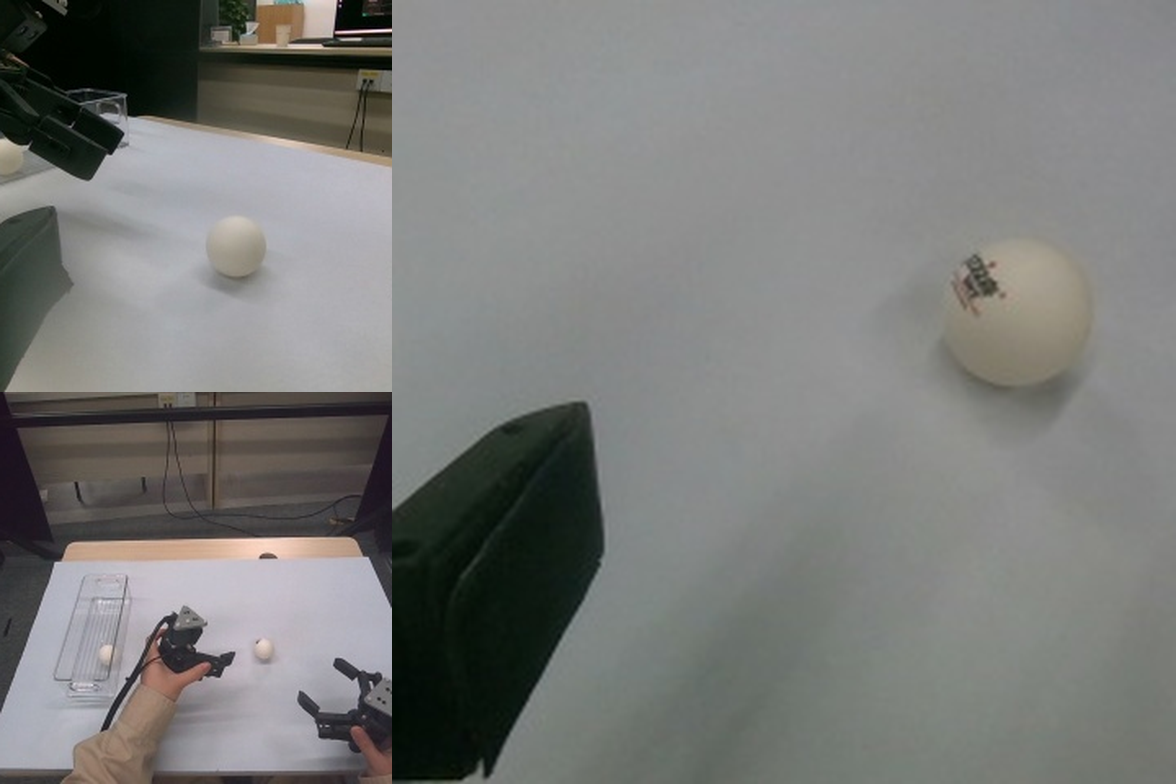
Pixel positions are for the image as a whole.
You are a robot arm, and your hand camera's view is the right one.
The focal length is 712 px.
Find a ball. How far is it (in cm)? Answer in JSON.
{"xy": [1014, 311], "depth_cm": 17.6}
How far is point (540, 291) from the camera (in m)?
0.201
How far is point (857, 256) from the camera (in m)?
0.228
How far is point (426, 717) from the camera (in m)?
0.060
